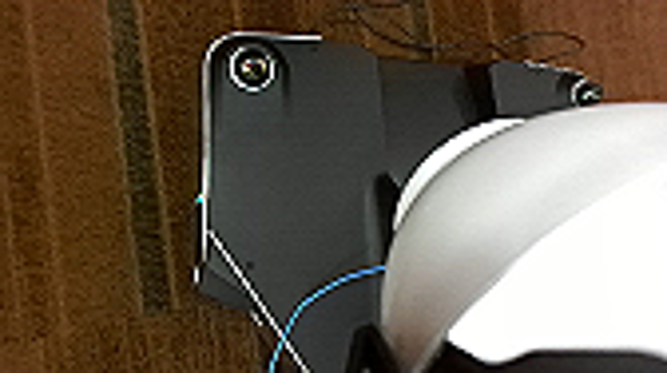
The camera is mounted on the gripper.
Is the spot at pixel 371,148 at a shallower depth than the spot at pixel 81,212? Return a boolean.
true
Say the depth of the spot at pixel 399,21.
87.3 centimeters
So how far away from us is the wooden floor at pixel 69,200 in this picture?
63.8 centimeters
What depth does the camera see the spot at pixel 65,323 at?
62.2 centimeters
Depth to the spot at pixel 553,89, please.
61.0 centimeters
